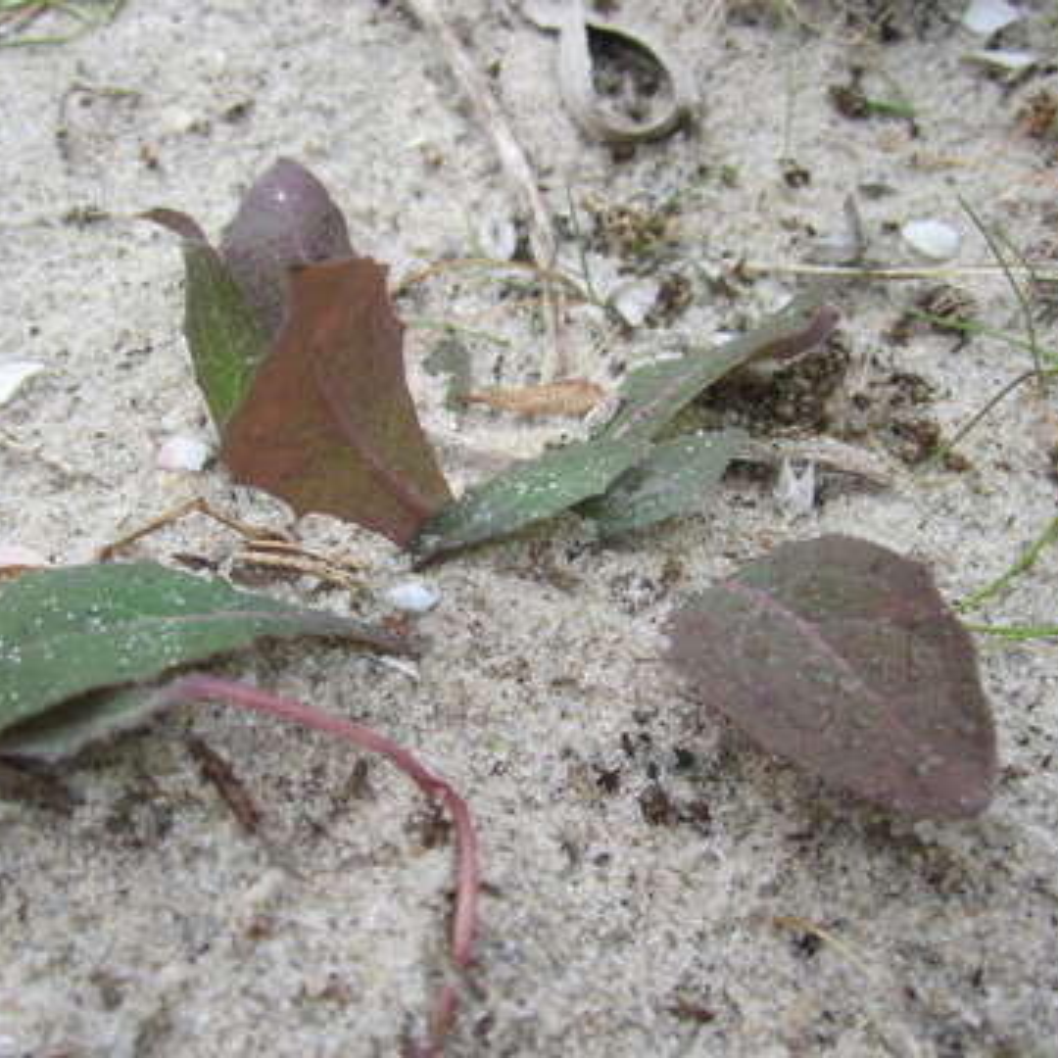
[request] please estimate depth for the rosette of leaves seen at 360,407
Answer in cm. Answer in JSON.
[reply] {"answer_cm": 18.7}
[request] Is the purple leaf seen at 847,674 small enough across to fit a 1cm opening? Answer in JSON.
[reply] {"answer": false}
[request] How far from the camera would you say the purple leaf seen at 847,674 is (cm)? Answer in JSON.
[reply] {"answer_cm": 17.3}
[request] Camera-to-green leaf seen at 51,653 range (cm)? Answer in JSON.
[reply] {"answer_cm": 16.9}
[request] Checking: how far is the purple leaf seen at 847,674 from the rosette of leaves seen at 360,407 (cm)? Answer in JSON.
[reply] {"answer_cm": 6.2}
